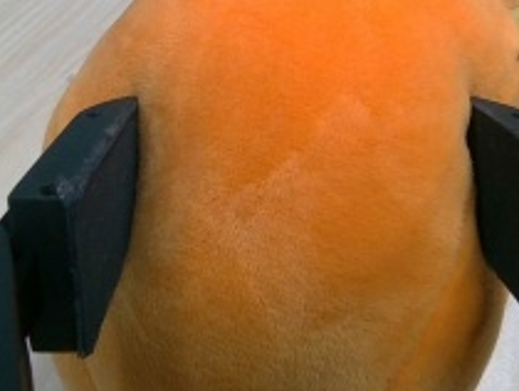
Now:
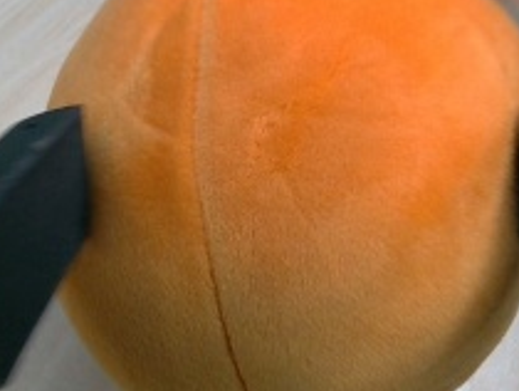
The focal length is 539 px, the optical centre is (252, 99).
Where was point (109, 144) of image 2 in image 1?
moved
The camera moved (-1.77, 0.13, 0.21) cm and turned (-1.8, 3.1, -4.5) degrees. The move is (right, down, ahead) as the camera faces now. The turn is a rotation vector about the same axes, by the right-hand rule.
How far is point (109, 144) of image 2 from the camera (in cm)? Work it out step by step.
In image 1: it moved, so can't triangulate
Depth by eye ≈ 8.8 cm
